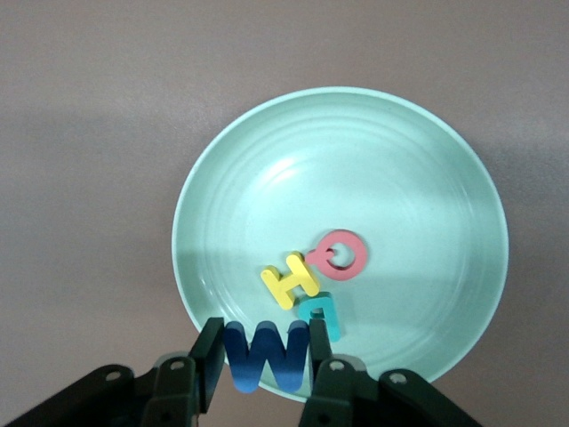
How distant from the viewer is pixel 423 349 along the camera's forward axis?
22.0 cm

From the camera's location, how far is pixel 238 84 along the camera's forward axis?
220mm

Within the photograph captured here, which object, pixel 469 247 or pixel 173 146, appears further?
pixel 173 146

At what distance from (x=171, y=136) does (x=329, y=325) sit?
16.6 cm

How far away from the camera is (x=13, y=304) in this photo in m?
0.276

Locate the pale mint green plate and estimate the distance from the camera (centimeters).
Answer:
(428, 177), 20.4 centimeters

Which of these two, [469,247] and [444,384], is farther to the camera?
[444,384]

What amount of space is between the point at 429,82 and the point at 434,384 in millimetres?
204

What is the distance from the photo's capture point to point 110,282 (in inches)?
10.26

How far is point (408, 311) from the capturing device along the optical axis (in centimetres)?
22.5

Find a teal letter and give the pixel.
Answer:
[323,312]

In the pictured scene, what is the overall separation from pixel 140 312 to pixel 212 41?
0.201 metres

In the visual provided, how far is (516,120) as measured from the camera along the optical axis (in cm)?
20.2

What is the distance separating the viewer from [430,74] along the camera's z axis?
0.668 feet

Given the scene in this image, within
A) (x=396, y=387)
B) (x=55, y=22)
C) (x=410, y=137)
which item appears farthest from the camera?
(x=55, y=22)

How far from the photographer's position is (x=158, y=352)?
0.877 ft

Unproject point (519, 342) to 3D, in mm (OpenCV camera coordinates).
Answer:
(155, 84, 228)

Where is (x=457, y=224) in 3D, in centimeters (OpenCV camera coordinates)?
(10.2, 0.4, 20.6)

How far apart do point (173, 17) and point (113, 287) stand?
196 mm
